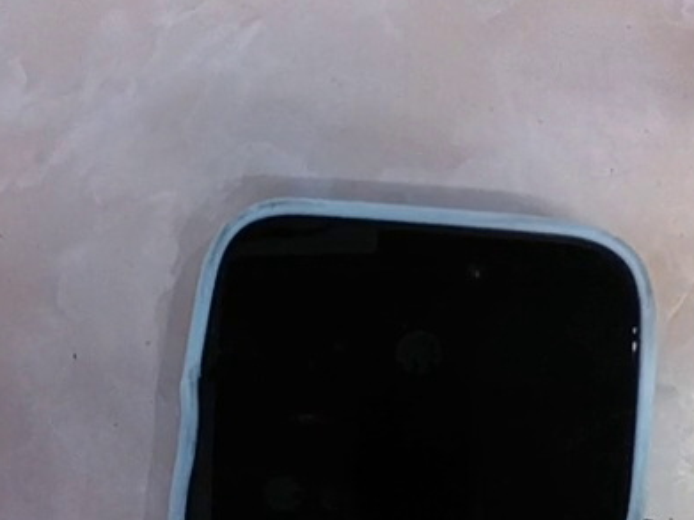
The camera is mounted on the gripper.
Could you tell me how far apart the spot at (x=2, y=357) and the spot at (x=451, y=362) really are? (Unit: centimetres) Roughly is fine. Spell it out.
nine centimetres
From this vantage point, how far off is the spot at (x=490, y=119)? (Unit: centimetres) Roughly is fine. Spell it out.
twelve centimetres
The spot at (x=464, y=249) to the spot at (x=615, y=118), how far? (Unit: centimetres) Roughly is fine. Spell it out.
five centimetres
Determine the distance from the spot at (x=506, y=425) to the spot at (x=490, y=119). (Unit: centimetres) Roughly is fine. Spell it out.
six centimetres
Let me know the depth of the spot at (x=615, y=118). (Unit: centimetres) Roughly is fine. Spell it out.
twelve centimetres
